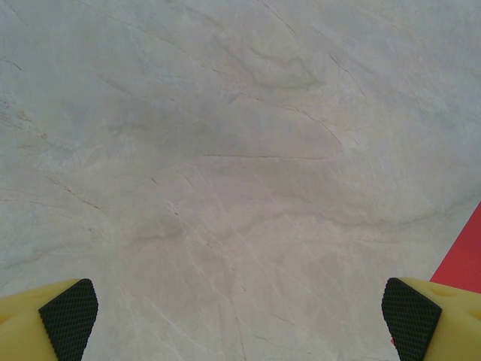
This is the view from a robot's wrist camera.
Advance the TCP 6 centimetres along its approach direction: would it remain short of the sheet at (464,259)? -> yes
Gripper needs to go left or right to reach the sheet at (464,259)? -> I'm going with right.
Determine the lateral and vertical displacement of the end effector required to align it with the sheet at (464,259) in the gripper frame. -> Move the gripper 20.5 centimetres right and 10.5 centimetres down.
